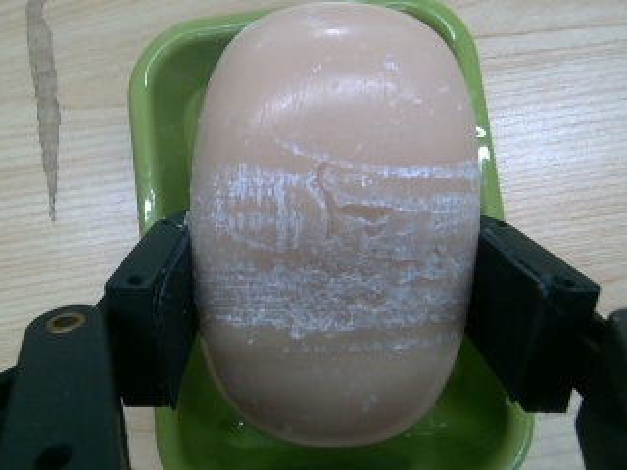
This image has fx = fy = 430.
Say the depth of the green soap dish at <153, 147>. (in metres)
0.114 m
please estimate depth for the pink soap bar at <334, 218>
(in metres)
0.070 m
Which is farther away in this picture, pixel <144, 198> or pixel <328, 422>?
pixel <144, 198>
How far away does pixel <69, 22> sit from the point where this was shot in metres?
0.152 m
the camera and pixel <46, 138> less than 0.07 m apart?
no
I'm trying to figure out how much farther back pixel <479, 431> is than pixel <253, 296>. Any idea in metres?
0.044 m
